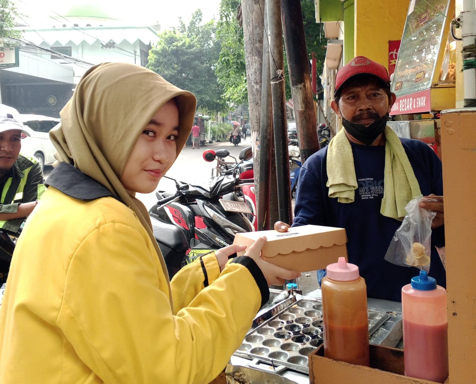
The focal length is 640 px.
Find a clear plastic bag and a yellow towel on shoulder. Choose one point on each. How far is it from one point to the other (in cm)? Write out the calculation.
Clear plastic bag: at (413, 238), depth ≈ 170.9 cm
Yellow towel on shoulder: at (393, 175), depth ≈ 206.9 cm
Difference across the image ≈ 17.9 cm
Depth difference = 206.9 − 170.9 = 36.0 cm
Distance = √(difference across the image² + depth difference²) = √(17.9² + 36.0²) = 40.2 cm
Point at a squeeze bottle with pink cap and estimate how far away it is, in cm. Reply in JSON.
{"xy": [345, 313], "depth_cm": 142.4}
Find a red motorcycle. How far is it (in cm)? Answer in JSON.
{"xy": [239, 174], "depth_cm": 478.5}
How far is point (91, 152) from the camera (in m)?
1.42
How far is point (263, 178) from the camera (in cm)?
286.9
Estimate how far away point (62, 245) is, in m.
1.29
